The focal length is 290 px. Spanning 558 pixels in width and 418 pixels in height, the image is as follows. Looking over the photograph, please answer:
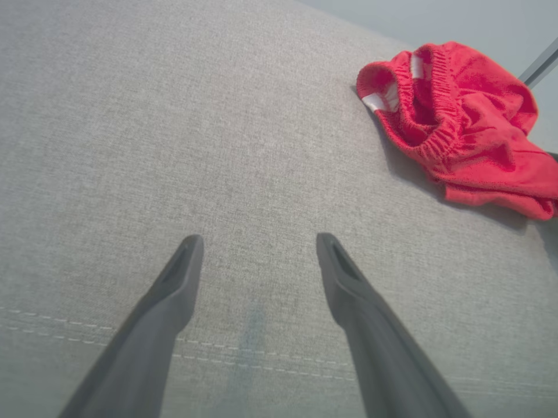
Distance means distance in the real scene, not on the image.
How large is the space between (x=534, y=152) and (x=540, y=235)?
0.07 metres

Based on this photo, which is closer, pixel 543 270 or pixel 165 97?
pixel 165 97

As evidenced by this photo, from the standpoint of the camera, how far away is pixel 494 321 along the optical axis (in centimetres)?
18.0

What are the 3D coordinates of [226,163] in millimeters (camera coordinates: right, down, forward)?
(-30, -27, 166)

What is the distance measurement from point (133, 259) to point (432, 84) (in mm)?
230

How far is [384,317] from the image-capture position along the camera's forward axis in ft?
0.23

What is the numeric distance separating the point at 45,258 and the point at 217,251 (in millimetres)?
74

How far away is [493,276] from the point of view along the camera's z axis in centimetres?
19.4

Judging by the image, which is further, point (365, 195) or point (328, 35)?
point (328, 35)

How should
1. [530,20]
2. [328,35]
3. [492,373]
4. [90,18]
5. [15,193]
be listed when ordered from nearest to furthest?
1. [15,193]
2. [492,373]
3. [90,18]
4. [328,35]
5. [530,20]

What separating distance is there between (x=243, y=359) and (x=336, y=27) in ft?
1.24

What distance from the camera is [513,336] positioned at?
18.1 cm

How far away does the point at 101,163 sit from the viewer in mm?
143

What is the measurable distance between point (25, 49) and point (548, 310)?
392mm

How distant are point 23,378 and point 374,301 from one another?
12.9 centimetres

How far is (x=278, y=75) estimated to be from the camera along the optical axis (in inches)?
9.06

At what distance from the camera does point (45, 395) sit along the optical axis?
9.7cm

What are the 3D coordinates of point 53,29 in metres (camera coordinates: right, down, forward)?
(-0.155, -0.124, 0.187)

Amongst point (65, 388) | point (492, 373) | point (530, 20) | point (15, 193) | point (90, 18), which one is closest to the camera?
point (65, 388)

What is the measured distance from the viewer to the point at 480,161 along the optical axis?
7.93 inches

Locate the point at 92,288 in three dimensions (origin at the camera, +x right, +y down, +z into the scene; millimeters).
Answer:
(-80, 34, 117)

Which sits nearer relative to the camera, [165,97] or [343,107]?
[165,97]

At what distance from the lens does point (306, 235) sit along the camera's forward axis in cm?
16.1
